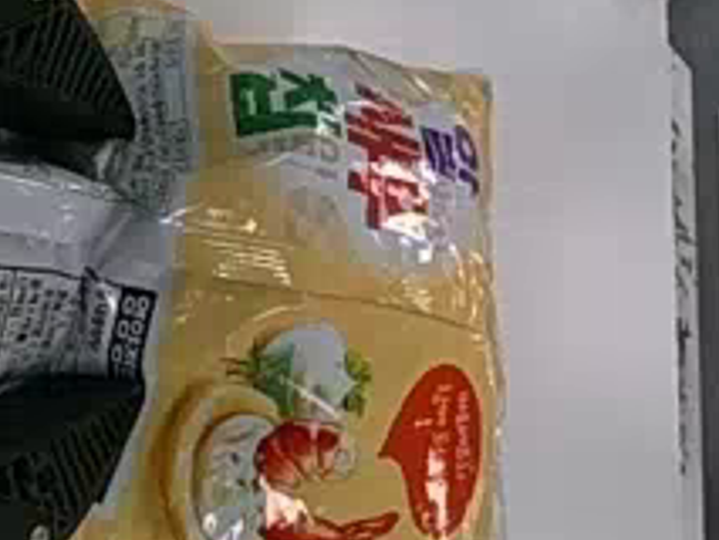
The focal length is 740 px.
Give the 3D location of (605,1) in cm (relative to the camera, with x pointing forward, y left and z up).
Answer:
(53.2, -18.2, 19.8)

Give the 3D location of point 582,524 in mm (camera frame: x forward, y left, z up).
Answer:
(408, -125, -142)

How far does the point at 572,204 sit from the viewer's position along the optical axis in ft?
1.490

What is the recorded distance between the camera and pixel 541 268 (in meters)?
0.417

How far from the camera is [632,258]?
0.503m

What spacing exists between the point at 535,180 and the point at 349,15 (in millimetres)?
158

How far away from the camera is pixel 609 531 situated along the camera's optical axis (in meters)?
0.429

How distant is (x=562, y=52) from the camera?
0.472m

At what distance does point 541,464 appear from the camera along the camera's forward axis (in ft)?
1.273

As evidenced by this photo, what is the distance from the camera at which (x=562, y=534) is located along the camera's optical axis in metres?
0.392

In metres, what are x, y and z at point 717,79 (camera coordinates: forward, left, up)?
(3.170, -1.574, 0.841)

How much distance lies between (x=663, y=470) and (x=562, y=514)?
134 mm

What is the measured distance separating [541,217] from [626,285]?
0.351ft

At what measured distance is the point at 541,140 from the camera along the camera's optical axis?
1.438 ft

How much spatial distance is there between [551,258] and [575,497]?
136 millimetres

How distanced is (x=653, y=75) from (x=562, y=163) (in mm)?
188

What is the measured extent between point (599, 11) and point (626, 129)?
0.088 m

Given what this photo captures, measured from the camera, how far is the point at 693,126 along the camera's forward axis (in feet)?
9.422
